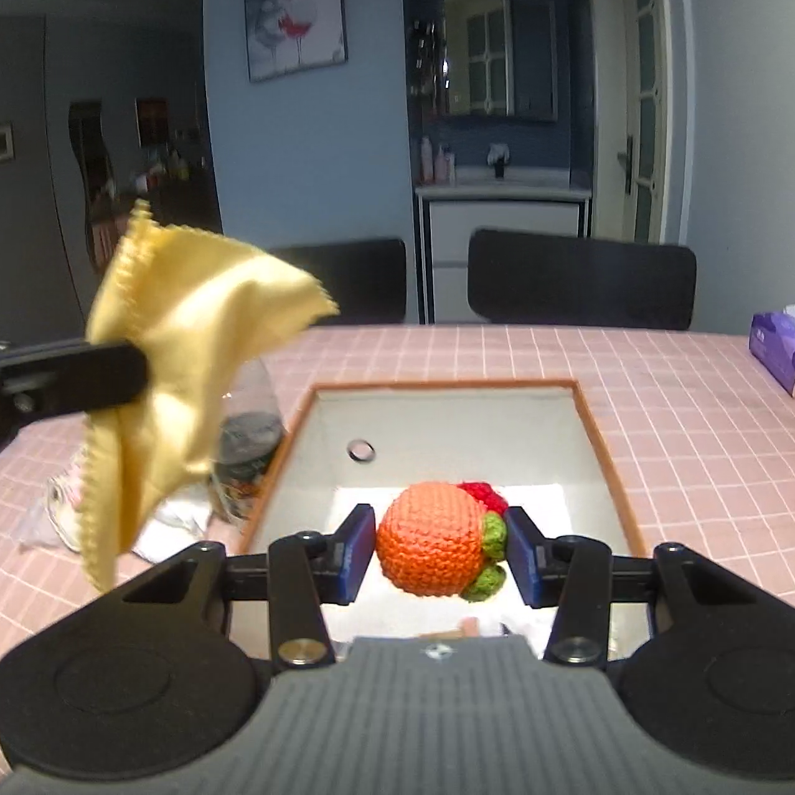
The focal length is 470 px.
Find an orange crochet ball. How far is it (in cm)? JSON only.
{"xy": [429, 537], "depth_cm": 14.1}
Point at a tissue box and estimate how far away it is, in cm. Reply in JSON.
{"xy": [792, 355], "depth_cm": 50.4}
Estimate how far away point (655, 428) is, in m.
0.48
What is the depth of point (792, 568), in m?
0.30
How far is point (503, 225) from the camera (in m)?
1.89
